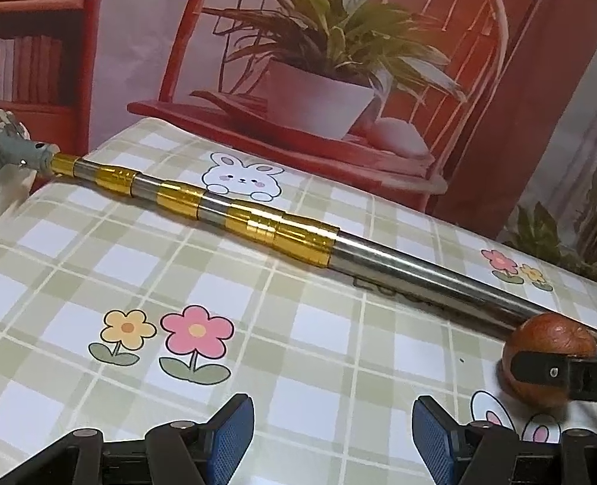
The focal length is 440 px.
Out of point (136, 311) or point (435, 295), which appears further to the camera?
point (435, 295)

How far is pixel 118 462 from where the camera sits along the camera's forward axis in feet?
0.273

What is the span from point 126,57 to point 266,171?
284 mm

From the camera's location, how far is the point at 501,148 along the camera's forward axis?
1.764 feet

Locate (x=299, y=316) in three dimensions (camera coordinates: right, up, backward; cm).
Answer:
(0.0, -4.3, -25.8)

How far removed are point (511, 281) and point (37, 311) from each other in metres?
0.359

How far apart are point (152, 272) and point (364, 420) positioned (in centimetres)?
14.9

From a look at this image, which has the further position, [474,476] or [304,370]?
[304,370]

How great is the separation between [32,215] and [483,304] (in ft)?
1.044

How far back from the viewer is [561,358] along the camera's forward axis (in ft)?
0.659

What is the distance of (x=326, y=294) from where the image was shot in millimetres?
280

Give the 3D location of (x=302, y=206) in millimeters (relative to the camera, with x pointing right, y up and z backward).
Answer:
(3, 29, -362)

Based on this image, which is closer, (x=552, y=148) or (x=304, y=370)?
(x=304, y=370)

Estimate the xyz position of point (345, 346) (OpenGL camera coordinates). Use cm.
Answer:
(2.7, -5.9, -24.8)

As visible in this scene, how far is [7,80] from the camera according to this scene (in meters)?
0.521

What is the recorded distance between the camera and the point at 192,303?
24.6 centimetres

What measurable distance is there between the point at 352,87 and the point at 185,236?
325 mm

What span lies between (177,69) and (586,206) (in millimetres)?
598

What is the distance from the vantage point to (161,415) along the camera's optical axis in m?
0.184

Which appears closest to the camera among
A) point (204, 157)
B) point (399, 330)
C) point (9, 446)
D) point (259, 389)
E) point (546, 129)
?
point (9, 446)

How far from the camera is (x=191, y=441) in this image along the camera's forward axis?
9.3cm

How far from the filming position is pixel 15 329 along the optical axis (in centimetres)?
19.6

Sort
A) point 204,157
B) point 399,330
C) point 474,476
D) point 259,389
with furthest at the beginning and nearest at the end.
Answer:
point 204,157 → point 399,330 → point 259,389 → point 474,476
